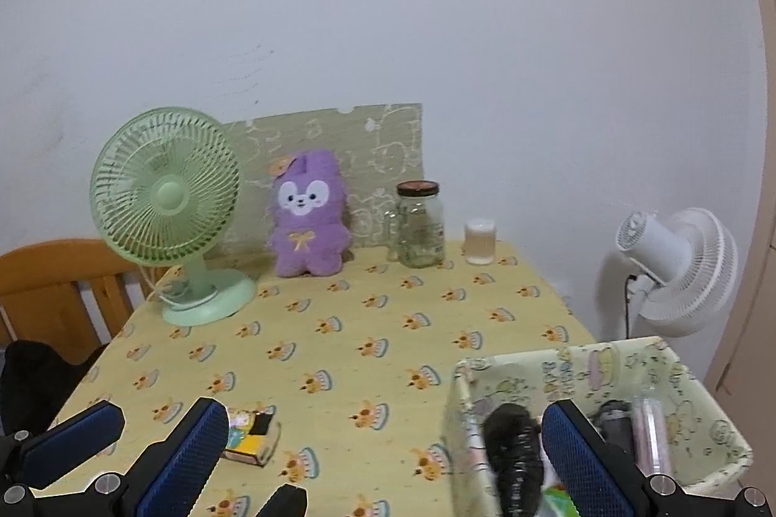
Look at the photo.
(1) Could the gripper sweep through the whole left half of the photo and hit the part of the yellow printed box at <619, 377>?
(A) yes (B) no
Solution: B
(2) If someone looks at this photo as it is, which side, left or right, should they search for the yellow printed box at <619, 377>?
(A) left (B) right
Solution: B
